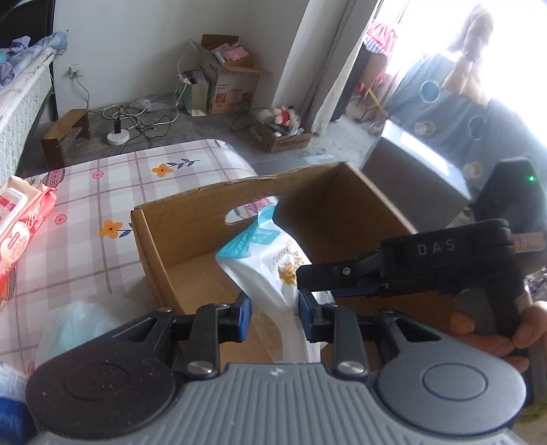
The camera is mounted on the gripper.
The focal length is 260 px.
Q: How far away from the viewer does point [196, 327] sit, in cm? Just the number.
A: 8.0
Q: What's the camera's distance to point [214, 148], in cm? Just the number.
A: 46.2
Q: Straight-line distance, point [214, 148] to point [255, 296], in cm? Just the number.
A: 39.5
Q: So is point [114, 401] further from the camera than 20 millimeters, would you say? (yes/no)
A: yes
